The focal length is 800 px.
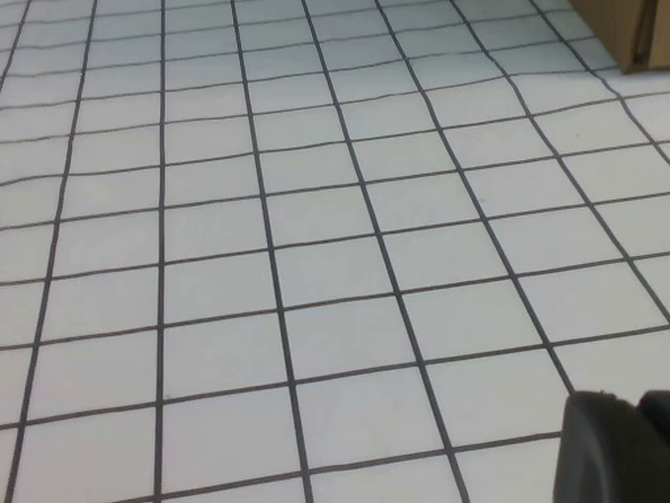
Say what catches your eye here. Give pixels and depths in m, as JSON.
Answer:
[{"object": "table", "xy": [300, 288], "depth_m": 0.328}]

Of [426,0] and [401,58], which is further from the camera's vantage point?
[426,0]

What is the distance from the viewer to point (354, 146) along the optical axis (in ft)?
1.34

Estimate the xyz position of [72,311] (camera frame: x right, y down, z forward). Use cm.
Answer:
(-10.8, 2.5, 32.8)

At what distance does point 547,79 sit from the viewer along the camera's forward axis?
0.45 metres

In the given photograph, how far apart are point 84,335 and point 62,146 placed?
5.94 inches

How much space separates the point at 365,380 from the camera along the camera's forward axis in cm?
28.9

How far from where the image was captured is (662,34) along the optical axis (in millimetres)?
425

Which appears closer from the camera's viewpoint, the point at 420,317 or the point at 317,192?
the point at 420,317

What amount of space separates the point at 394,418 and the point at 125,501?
0.09 meters

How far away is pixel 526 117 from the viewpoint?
41.9 cm

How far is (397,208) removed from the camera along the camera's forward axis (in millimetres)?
366

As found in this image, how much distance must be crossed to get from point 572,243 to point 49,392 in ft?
0.71

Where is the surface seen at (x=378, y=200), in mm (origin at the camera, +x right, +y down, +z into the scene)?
(20, -24, 372)

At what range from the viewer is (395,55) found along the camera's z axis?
0.48m

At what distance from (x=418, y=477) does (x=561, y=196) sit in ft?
0.54

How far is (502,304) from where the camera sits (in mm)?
313

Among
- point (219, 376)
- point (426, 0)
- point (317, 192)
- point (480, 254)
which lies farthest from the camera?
point (426, 0)
